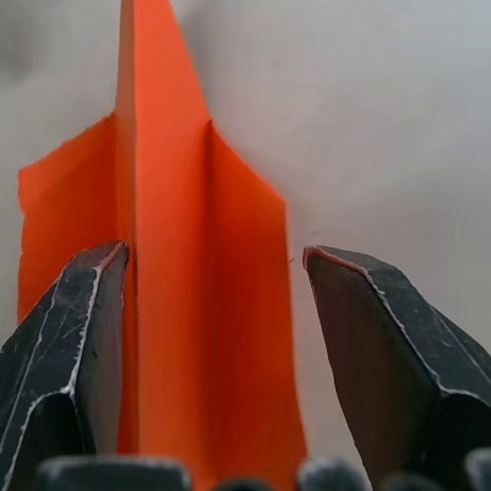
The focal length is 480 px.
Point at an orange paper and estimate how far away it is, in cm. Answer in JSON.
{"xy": [149, 178], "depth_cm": 9.9}
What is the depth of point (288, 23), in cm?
14.3
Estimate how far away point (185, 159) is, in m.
0.116
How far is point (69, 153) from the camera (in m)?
0.143
